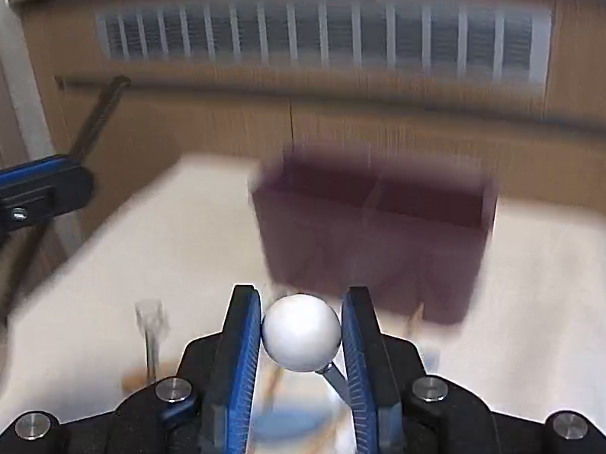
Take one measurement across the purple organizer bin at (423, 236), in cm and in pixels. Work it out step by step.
Real span ~ 17.8 cm
Edges: (252, 197), (483, 253)
Span in pixels = sqrt((483 - 252)**2 + (253 - 197)**2) = 238 px
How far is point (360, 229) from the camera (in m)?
0.33
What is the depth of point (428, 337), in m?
0.36
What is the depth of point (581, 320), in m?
0.34
